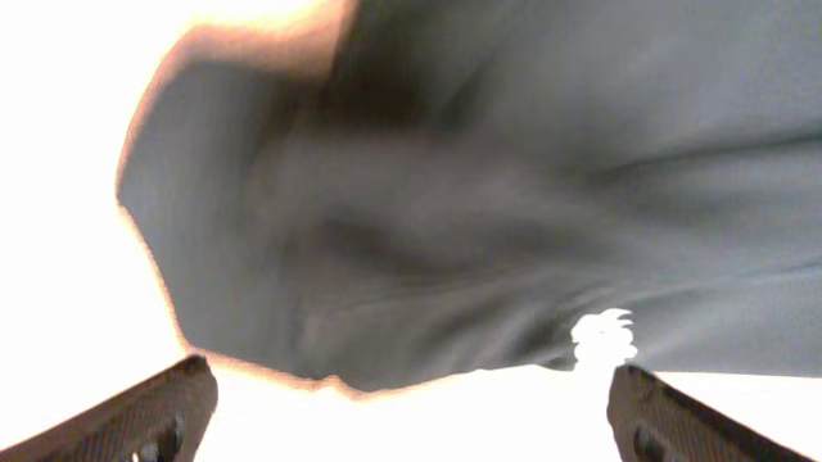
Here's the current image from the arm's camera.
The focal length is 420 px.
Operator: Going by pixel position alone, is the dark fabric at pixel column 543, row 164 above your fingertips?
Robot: Yes.
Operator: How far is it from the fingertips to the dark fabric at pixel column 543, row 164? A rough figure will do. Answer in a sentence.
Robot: The distance from the fingertips to the dark fabric at pixel column 543, row 164 is 4 in.
